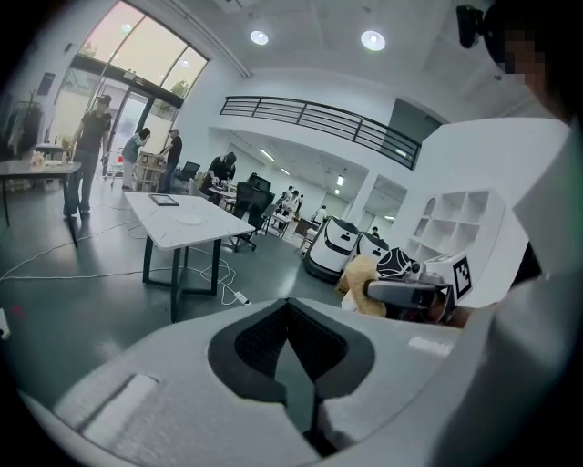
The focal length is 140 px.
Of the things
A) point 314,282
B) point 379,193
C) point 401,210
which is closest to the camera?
point 314,282

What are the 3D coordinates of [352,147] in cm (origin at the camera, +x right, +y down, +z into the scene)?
(151.4, -198.7, 276.4)

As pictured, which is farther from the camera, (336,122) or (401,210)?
(336,122)

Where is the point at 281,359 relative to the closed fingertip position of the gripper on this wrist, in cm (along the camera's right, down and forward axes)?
(-5.8, 92.2, 70.9)

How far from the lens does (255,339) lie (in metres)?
0.065

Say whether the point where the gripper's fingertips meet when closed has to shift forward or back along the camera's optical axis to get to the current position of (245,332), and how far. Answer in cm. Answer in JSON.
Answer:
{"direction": "back", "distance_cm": 5.0}

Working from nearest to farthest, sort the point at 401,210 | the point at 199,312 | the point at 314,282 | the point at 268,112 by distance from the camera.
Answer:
the point at 199,312, the point at 314,282, the point at 401,210, the point at 268,112

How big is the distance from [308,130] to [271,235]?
111.89 inches

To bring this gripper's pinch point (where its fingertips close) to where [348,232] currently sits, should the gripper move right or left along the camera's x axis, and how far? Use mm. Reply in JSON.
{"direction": "right", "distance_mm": 952}

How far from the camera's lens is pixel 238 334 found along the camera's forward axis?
5.5cm

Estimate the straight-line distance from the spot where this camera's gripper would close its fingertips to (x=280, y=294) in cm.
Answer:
163.1

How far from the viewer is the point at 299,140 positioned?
3103mm

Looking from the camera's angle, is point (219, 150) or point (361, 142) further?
point (219, 150)

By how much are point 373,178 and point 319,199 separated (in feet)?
7.704

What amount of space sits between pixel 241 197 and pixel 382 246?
2.366 meters

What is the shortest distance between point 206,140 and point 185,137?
822mm

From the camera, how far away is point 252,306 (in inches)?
3.60

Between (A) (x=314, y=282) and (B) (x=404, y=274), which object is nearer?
(B) (x=404, y=274)

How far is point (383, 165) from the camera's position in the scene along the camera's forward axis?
8.498 feet

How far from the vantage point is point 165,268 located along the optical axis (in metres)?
1.115

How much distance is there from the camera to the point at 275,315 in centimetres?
8.8

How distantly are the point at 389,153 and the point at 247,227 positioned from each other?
3607 mm

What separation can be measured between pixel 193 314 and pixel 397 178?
406.6 cm

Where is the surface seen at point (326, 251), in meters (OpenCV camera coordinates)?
(0.641, 0.332, 2.260)

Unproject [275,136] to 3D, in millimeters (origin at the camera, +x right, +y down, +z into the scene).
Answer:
(-350, -2570, 3262)

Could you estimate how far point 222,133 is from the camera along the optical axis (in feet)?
13.985

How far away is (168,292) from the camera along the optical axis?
895mm
